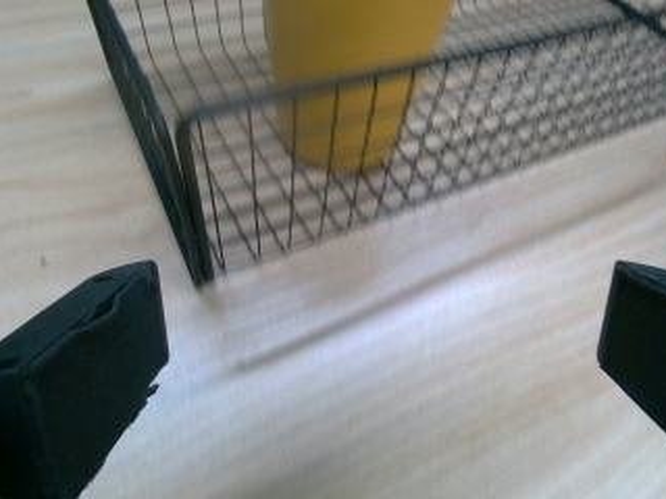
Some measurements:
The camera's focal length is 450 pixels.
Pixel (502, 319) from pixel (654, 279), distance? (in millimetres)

107mm

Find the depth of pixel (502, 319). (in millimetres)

177mm

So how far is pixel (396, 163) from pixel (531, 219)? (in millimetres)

68mm

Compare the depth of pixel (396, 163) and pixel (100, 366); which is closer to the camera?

Pixel (100, 366)

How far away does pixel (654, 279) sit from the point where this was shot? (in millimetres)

73mm

